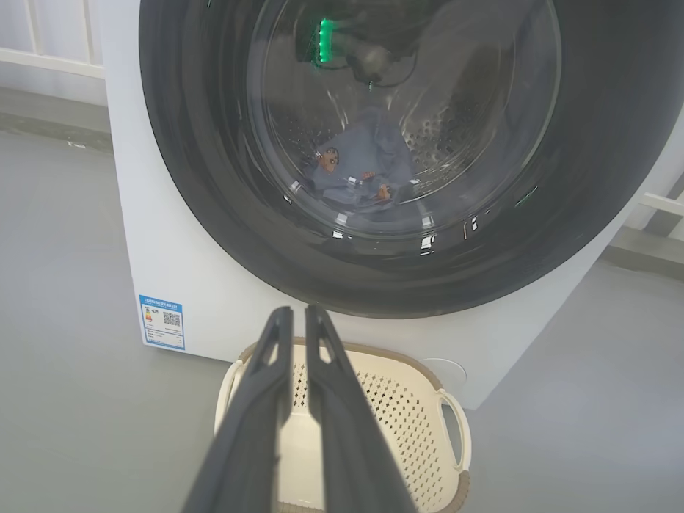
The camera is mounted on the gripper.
Does the spot at pixel 68,194 or the spot at pixel 390,59 sit farther from the camera?
1: the spot at pixel 390,59 2: the spot at pixel 68,194
Answer: 2
The spot at pixel 491,260 — depth?
1: 83.9 centimeters 2: 20.4 centimeters 3: 41.3 centimeters
Answer: 3
Estimate the distance from the camera to the spot at pixel 62,396.
1: 49.4 centimeters 2: 75.7 centimeters 3: 116.2 centimeters 4: 178.4 centimeters
Answer: 1
Find the depth of the spot at pixel 581,365.
1: 21.7 centimeters 2: 87.0 centimeters 3: 43.5 centimeters
Answer: 2
dist the spot at pixel 68,194 to the spot at pixel 255,264?
1: 85.6 centimeters 2: 414.0 centimeters 3: 188.3 centimeters
Answer: 1
What's the camera's distance to the spot at pixel 331,238?
1: 43.3 centimeters 2: 81.0 centimeters
Answer: 1
